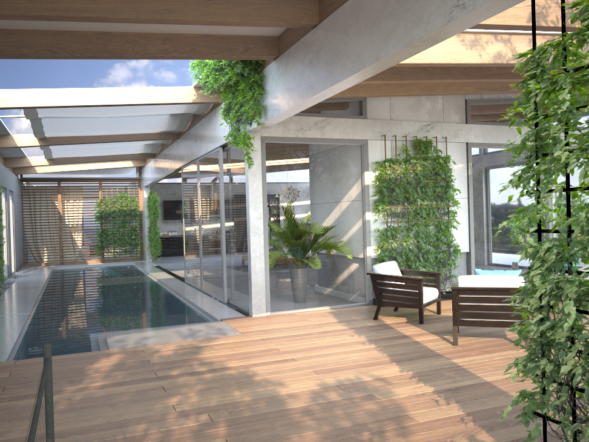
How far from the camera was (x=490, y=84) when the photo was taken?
29.3 feet

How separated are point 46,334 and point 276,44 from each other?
198 inches

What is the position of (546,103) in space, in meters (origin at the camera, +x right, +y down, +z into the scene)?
(1.45, -0.67, 3.09)

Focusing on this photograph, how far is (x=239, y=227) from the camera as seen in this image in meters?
8.69

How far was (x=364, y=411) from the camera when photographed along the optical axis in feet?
13.0

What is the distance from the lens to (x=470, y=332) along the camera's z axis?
645 cm

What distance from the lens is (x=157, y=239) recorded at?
59.9 feet

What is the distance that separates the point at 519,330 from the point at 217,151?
7.08 meters

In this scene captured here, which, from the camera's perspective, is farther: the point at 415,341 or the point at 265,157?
the point at 265,157

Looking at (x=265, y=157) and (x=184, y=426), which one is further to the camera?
(x=265, y=157)

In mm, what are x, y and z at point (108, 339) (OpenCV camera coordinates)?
(-2309, 1470, 6667)

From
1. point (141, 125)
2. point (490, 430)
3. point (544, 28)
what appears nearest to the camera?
point (490, 430)

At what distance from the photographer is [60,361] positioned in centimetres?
565

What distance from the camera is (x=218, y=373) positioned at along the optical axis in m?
5.04

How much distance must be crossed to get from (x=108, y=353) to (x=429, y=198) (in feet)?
18.0

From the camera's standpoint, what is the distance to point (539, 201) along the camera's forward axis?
307cm

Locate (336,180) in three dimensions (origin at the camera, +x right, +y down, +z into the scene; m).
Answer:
(0.66, -0.63, 8.44)

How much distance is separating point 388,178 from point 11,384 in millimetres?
5957

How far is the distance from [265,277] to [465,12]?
206 inches

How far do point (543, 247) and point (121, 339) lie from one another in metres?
5.24

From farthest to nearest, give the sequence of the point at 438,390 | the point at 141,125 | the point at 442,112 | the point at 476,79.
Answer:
the point at 141,125
the point at 442,112
the point at 476,79
the point at 438,390

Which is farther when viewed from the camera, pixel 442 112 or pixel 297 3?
pixel 442 112

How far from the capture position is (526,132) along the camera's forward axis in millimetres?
2991
